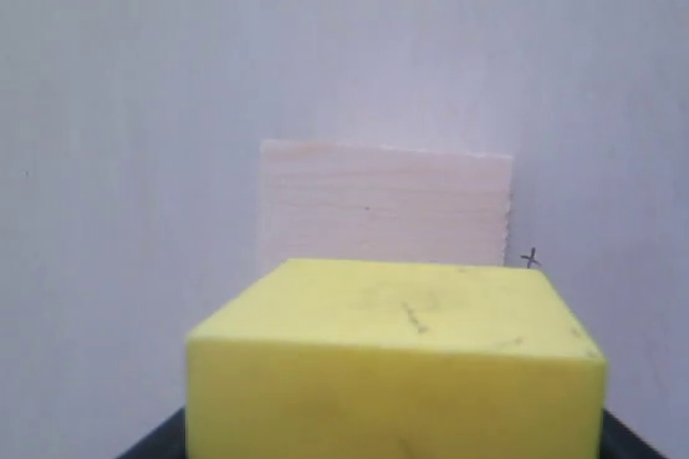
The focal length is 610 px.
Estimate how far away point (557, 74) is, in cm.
25.2
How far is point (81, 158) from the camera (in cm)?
28.6
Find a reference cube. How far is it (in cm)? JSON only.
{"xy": [396, 435], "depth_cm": 8.9}
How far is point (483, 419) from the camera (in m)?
0.087
